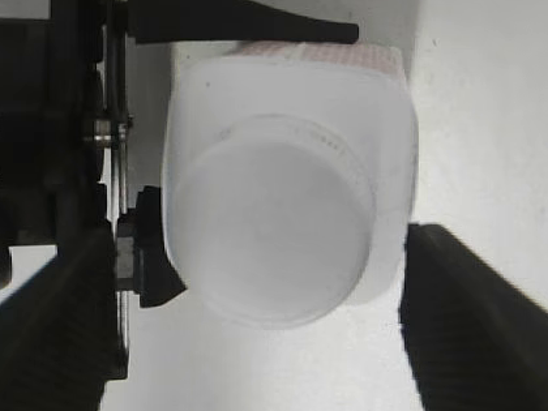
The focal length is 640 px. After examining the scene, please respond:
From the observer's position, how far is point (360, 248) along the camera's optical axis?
10.6cm

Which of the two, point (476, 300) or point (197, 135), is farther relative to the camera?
point (197, 135)

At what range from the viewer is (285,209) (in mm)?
104

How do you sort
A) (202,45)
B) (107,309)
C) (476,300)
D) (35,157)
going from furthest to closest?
(202,45)
(35,157)
(107,309)
(476,300)

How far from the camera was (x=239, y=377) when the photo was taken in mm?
276

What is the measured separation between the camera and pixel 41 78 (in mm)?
147

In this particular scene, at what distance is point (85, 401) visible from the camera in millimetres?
106

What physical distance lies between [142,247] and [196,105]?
59mm

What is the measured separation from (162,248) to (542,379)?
4.59 inches

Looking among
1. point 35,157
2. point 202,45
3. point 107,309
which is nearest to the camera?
point 107,309

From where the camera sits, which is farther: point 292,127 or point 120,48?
point 120,48

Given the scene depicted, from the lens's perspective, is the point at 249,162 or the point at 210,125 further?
the point at 210,125

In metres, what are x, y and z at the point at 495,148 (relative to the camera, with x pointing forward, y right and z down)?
(0.224, 0.077, -0.020)

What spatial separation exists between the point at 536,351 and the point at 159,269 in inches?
4.50

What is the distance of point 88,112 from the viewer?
15.5 cm

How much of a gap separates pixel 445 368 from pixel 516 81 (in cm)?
14.1

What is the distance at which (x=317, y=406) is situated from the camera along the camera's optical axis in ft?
0.91

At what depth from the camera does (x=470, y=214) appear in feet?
0.77

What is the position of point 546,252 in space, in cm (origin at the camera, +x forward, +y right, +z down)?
(23.6, 9.8, 1.7)

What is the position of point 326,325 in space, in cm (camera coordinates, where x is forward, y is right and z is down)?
(26.1, 2.1, 4.7)

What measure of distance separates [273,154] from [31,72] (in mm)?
74

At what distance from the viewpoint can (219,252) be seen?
107 mm

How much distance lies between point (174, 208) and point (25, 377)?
0.123 feet
